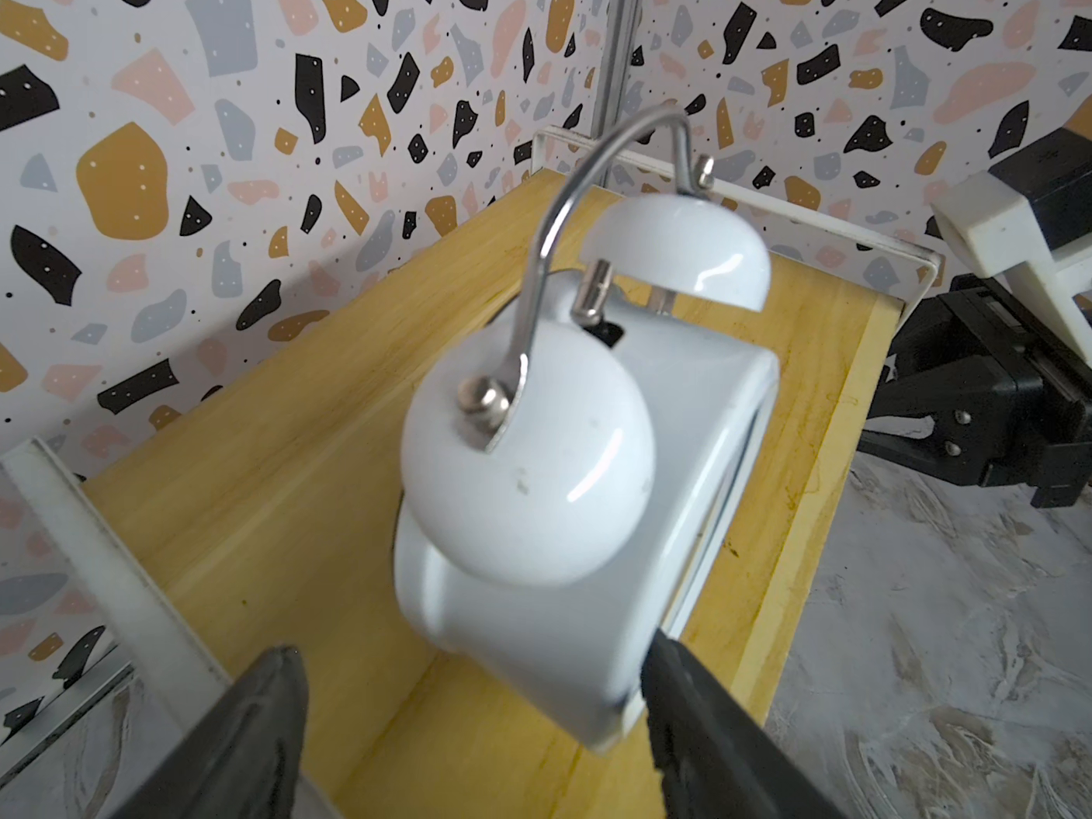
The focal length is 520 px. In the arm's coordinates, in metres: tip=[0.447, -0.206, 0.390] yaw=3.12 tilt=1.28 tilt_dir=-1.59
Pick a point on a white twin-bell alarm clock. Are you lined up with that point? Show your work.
White twin-bell alarm clock: at (546, 492)
Where the gripper would land if lowered straight down: (476, 667)
Gap right in the picture ≈ 0.008 m
Gap up in the picture ≈ 0.001 m
Picture right, in the arm's axes = (cos(yaw), sin(yaw)) = (cos(3.12), sin(3.12)) = (-1.000, 0.022)
Picture up, in the arm's axes = (-sin(yaw), cos(yaw)) = (-0.022, -1.000)
Move = gap right · picture right + gap up · picture up = 0.008 · (-1.000, 0.022) + 0.001 · (-0.022, -1.000) = (-0.008, -0.001) m
New position = tip + move = (0.447, -0.206) + (-0.008, -0.001) = (0.439, -0.207) m
Distance to move = √((-0.008)² + (-0.001)²) = 0.008 m
Lined up (within 0.02 m)? 0.008 < 0.02, so yes
